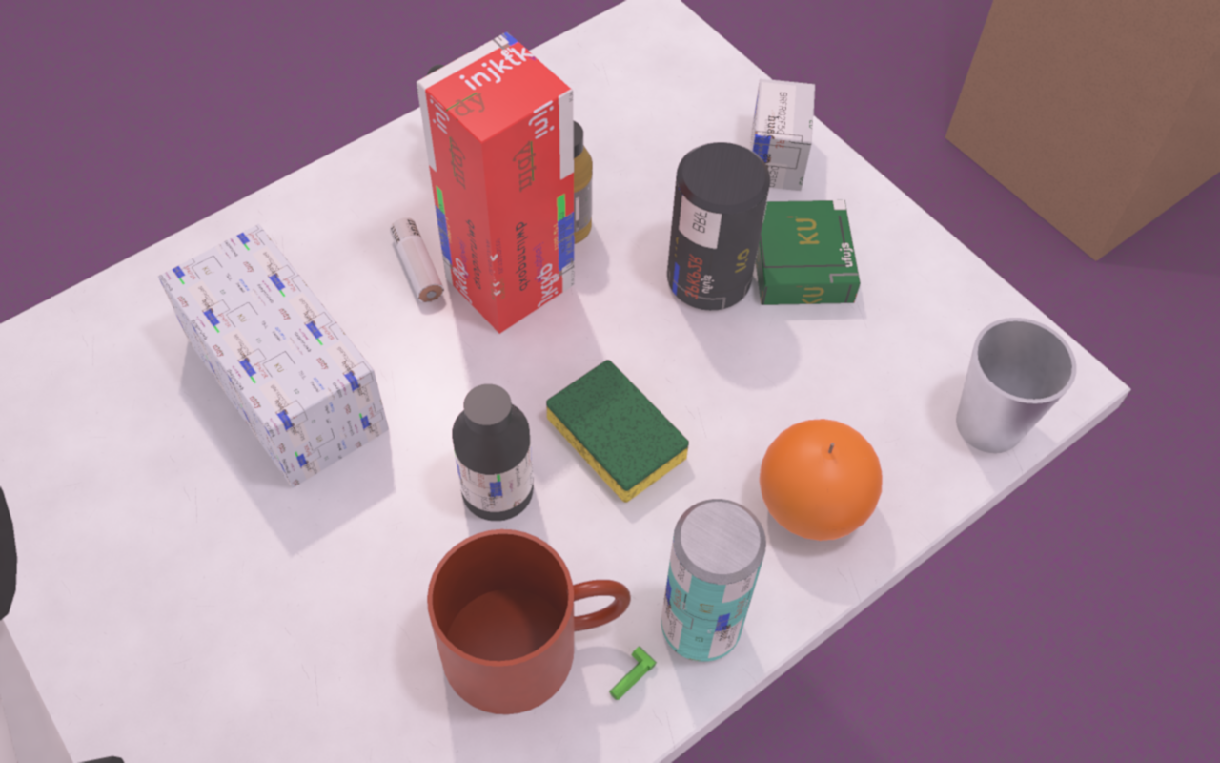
Question: If you stretched a string from the hex key seen at x=633, y=673 straight to the box seen at x=276, y=354, how long would it be? Measure in millimeters. Leave out the unit.
Answer: 314

Question: how long the cup seen at x=1018, y=372 is? Measure in millimeters. Leave out the unit.
Answer: 95

Question: Does the cup seen at x=1018, y=372 stretch wider than 30 mm? (yes/no)
Answer: Yes.

Question: The cup seen at x=1018, y=372 — depth? Measure in millimeters. Leave out the unit.
Answer: 888

